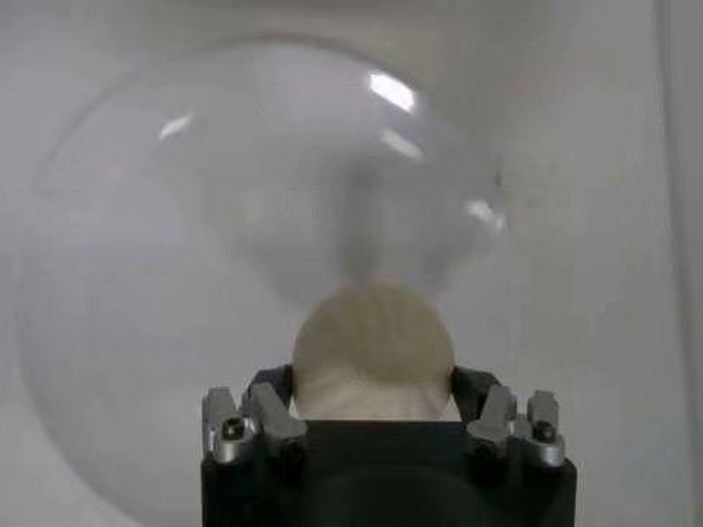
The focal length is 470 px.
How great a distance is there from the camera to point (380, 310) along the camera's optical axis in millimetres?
227

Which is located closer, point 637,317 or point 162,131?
point 162,131

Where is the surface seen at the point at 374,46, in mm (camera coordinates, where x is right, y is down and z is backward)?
(17, -160, -346)

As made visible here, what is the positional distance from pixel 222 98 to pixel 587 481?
379 mm

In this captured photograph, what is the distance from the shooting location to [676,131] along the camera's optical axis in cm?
37.7

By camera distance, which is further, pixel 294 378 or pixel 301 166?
pixel 301 166

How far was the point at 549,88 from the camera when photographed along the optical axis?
368 mm

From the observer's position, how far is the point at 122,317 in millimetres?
302

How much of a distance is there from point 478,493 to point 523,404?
0.759 ft

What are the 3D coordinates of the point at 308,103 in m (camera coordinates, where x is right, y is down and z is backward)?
(-0.029, -0.107, -0.314)

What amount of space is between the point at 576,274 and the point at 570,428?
0.116 meters

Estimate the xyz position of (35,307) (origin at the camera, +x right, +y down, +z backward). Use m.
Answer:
(-0.196, 0.027, -0.287)

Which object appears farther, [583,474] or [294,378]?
[583,474]

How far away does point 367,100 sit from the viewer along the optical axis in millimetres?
314

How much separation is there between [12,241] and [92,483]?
0.162 metres

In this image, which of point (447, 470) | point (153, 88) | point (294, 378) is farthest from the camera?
point (153, 88)

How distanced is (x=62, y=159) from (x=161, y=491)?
0.225 metres

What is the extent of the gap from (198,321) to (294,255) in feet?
0.254

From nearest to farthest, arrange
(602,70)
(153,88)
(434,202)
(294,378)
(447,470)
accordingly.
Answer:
(447,470), (294,378), (153,88), (434,202), (602,70)

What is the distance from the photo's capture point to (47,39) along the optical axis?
0.311 m

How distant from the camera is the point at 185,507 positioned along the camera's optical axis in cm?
29.8

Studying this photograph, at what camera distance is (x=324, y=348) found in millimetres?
219

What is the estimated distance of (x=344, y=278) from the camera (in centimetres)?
32.9
